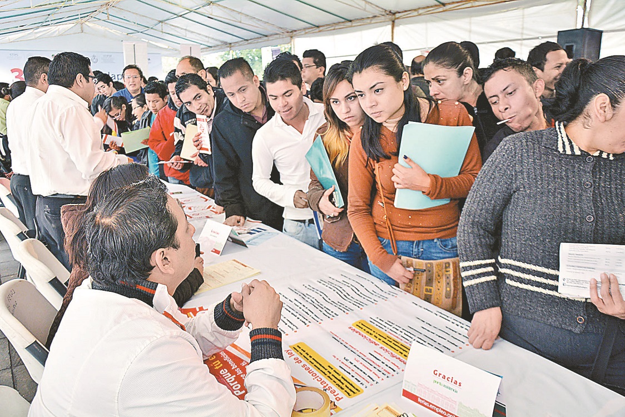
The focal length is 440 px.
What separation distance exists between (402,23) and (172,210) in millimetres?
9432

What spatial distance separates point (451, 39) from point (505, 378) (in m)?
8.42

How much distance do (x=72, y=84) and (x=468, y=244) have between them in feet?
7.75

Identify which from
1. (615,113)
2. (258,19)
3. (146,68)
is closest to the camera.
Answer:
(615,113)

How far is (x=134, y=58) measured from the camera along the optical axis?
7.81 metres

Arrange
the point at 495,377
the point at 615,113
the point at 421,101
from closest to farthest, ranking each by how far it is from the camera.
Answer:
the point at 495,377, the point at 615,113, the point at 421,101

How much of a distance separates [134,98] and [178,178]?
1924 millimetres

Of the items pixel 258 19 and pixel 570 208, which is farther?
pixel 258 19

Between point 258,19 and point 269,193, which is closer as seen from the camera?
point 269,193

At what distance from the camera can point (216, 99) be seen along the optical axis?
9.78 feet

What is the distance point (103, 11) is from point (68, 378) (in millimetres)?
15238

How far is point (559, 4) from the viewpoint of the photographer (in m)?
6.62

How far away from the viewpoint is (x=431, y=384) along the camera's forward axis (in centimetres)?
91

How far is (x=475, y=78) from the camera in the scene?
7.04 feet

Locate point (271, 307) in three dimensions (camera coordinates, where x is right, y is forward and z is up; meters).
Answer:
(-0.09, 0.99, -0.22)

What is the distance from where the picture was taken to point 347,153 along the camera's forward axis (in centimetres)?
184

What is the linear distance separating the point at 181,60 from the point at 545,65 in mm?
2921

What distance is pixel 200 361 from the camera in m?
0.82

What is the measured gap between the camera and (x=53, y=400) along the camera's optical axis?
0.80m

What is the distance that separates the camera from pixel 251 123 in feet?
7.93

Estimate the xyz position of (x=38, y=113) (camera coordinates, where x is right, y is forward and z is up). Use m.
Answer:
(-1.50, 2.40, 0.52)

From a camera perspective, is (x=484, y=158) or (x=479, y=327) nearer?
(x=479, y=327)

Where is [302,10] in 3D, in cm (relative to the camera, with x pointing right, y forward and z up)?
(-25, 1050, 473)
